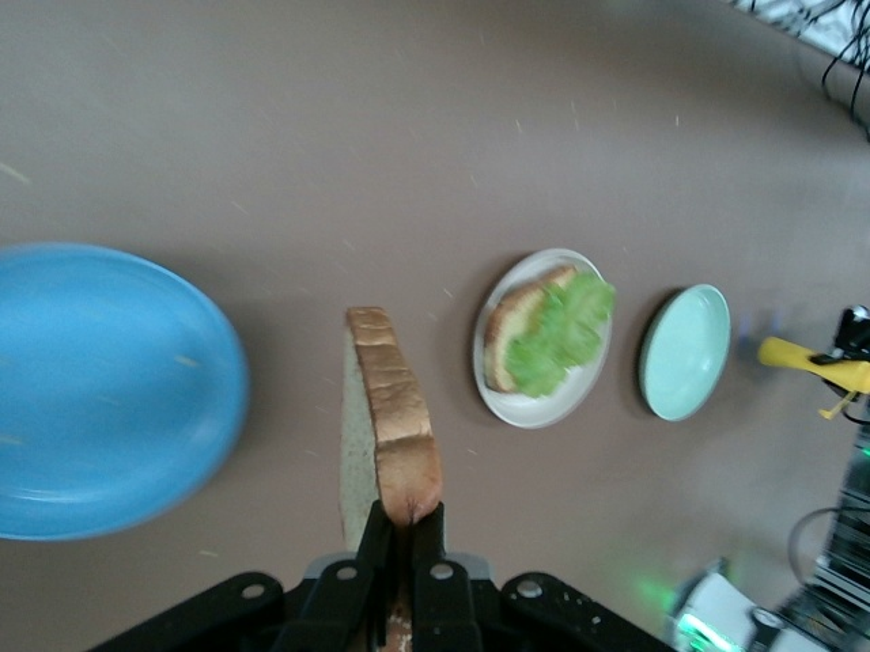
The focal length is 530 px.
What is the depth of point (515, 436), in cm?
62.3
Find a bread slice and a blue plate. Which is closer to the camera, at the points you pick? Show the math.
Bread slice: pixel (509, 319), depth ≈ 51.3 cm
Blue plate: pixel (125, 372), depth ≈ 36.8 cm
Compare the depths: 36.8 < 51.3
Closer: blue plate
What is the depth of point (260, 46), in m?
0.372
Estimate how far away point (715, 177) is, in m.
0.726
